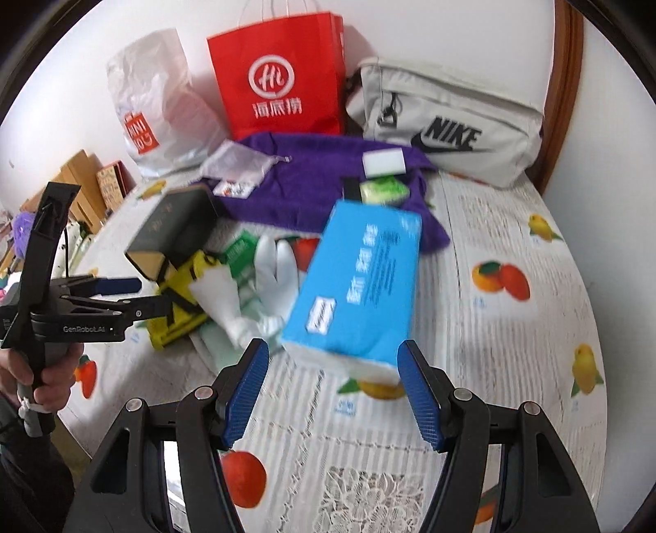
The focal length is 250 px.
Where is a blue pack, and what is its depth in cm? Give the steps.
Position in the image: (351, 315)
Edge pixels: (306, 278), (413, 302)
Size in pixels = sqrt((413 - 306)^2 + (302 - 278)^2) = 110 px
Real size: about 8.2 cm
Distance from the camera = focal length * real size / size in pixels = 250 * 8.2 / 110 = 18.6 cm
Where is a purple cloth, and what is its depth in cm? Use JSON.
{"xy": [331, 160], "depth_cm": 39.5}
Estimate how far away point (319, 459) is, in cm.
15.9
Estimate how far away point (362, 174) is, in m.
0.366
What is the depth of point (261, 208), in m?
0.294
